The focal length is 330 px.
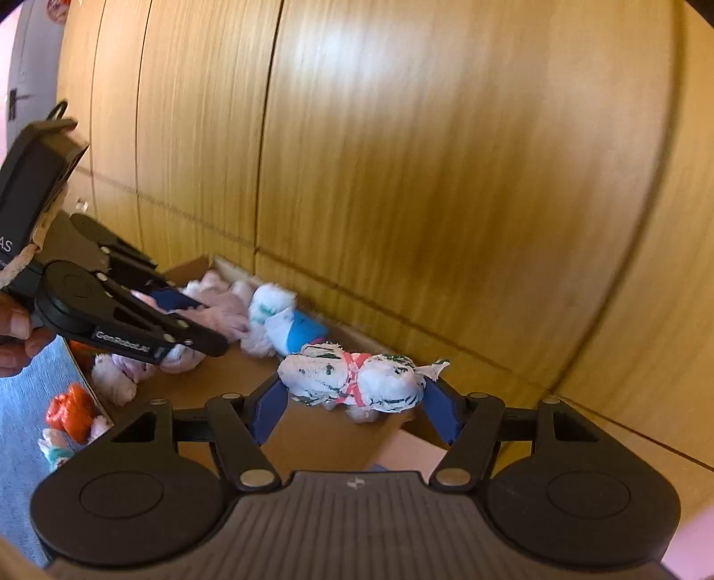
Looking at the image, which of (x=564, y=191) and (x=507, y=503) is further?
(x=564, y=191)

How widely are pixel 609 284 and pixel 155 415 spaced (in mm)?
256

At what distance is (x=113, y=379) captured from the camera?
0.633ft

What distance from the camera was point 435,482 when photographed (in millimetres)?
56

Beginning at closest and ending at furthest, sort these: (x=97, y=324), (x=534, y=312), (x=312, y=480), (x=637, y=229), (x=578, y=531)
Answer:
1. (x=578, y=531)
2. (x=312, y=480)
3. (x=97, y=324)
4. (x=637, y=229)
5. (x=534, y=312)

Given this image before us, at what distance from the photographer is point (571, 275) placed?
19.7 cm

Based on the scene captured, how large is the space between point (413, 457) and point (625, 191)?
243 millimetres

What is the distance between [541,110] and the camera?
0.536 ft

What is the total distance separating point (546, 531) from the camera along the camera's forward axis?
38 millimetres

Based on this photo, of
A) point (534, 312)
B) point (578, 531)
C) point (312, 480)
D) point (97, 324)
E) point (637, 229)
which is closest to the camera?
point (578, 531)

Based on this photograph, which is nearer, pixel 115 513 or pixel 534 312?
pixel 115 513

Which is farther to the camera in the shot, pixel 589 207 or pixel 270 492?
pixel 589 207

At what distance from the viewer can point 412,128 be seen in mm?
215

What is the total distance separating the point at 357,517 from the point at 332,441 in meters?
0.19

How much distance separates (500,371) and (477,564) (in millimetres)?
246

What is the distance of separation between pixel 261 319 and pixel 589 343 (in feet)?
0.89

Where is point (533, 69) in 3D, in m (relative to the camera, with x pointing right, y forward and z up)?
(0.116, 0.153, 0.157)

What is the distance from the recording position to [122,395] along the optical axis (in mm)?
196

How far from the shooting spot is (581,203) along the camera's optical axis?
173 mm

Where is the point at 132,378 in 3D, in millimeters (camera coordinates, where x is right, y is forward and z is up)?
(-169, 206, -52)

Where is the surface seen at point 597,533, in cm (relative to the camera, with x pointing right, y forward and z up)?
(4.0, 3.4, -3.7)

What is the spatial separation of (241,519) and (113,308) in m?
0.12

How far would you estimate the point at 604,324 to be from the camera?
193 mm
